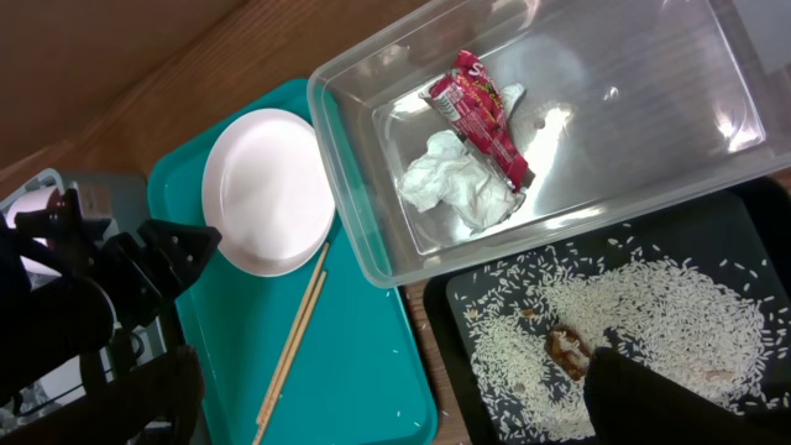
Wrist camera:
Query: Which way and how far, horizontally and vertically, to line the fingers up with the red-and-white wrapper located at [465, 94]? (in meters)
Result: Shift 0.064 m right and 0.025 m up.
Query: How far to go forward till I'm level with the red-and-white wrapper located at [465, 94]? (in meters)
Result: Looks like 0.304 m.
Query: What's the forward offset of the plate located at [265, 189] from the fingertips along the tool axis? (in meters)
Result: 0.369 m forward.
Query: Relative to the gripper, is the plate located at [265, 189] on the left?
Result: yes
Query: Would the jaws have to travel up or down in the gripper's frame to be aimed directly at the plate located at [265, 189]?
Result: The gripper should go down.
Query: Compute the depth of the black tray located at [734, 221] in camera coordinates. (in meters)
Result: Depth: 0.300 m.
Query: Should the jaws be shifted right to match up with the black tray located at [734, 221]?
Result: yes
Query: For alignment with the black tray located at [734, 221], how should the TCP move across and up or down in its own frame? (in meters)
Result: You'd move 0.258 m right and 0.054 m down.
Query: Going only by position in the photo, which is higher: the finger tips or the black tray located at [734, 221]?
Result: The black tray located at [734, 221] is higher in the photo.
